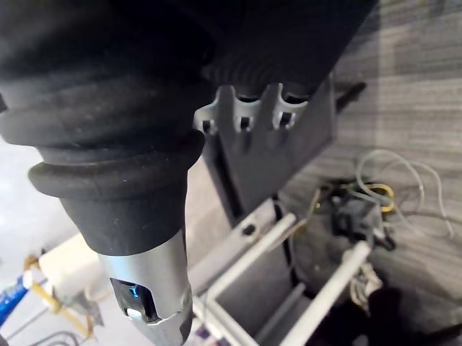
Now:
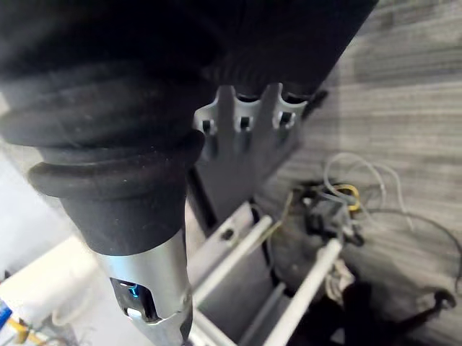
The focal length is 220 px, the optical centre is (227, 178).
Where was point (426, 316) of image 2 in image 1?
[459, 329]
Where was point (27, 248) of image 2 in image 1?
[63, 228]
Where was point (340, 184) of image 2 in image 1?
[373, 184]
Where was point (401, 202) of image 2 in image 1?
[441, 206]
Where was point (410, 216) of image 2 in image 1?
[450, 221]
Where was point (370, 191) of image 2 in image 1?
[407, 192]
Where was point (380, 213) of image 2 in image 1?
[416, 216]
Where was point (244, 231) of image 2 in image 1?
[266, 227]
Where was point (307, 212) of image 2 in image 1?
[335, 211]
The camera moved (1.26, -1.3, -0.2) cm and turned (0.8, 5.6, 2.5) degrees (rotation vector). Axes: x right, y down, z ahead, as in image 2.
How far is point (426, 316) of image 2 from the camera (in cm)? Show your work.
In image 1: (459, 329)
Lens distortion: too large to triangulate
Depth ≈ 86.8 cm
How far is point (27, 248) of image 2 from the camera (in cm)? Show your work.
In image 1: (63, 228)
Lens distortion: small
Without the rotation = (63, 228) rotated by (-0.8, -5.6, -2.5) degrees = (29, 244)
Shift in y = 244 − 248 = -4 px, too small to triangulate
Depth ≈ 60.3 cm
